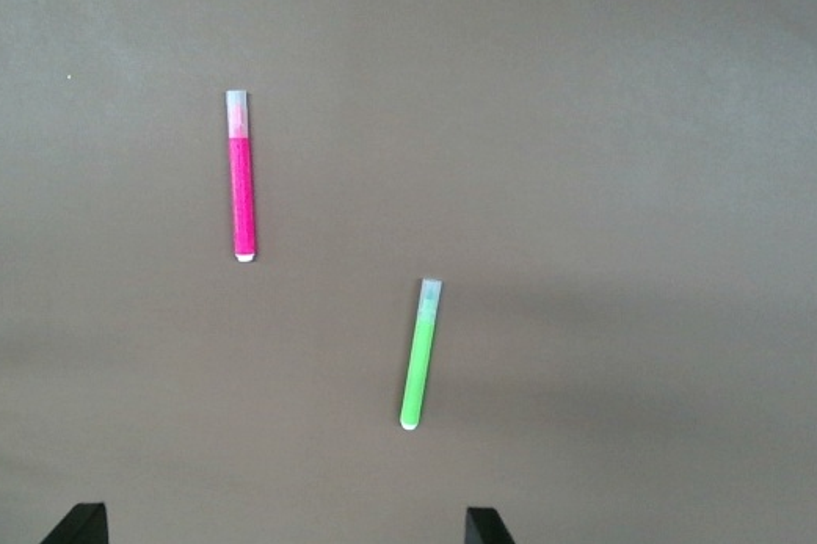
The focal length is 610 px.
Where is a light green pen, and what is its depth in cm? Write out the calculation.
Position in the image: (419, 353)
Endpoints: (407, 428), (432, 280)
Span in pixels = sqrt((432 - 407)**2 + (428 - 280)**2) = 150 px
True span ~ 13.2 cm
Distance = focal length * true span / span in pixels = 610 * 13.2 / 150 = 53.7 cm
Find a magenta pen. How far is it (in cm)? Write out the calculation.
Position in the image: (242, 174)
Endpoints: (237, 91), (245, 260)
Span in pixels = sqrt((245 - 237)**2 + (260 - 91)**2) = 169 px
True span ~ 13.1 cm
Distance = focal length * true span / span in pixels = 610 * 13.1 / 169 = 47.3 cm
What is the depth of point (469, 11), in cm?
45.1
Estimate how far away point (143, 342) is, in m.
0.52
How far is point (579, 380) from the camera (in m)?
0.52
